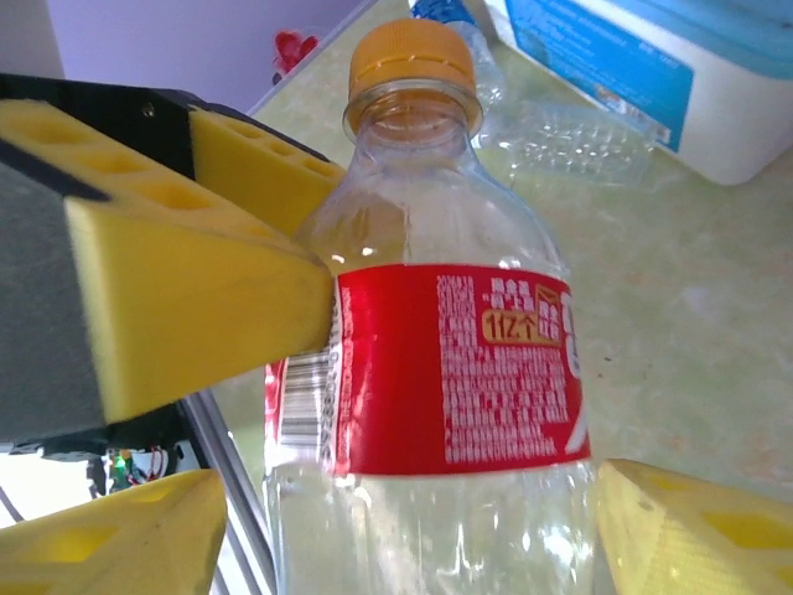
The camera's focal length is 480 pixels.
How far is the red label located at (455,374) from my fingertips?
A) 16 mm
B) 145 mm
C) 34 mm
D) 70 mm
C)
